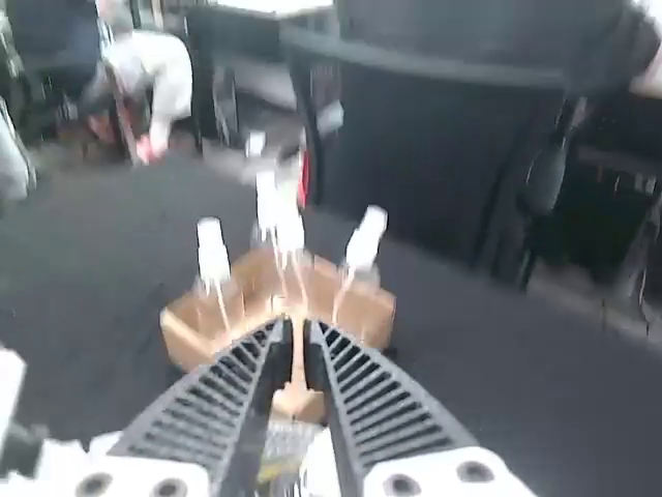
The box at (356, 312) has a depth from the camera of 45.1 cm.
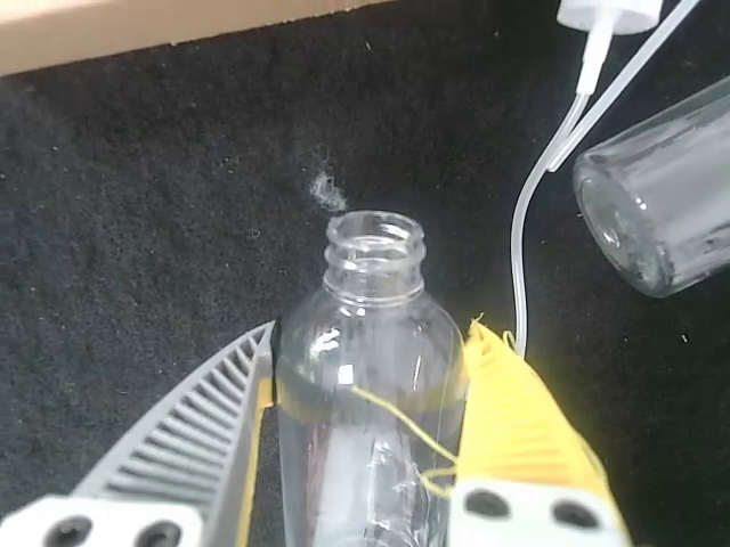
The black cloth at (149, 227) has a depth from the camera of 19.4 cm.
